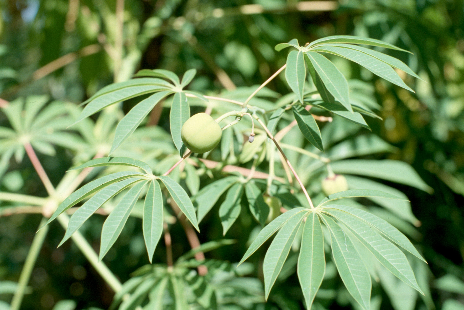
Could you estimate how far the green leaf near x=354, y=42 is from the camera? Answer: 338mm
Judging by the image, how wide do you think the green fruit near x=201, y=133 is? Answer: 28mm
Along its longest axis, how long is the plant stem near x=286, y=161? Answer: 81mm
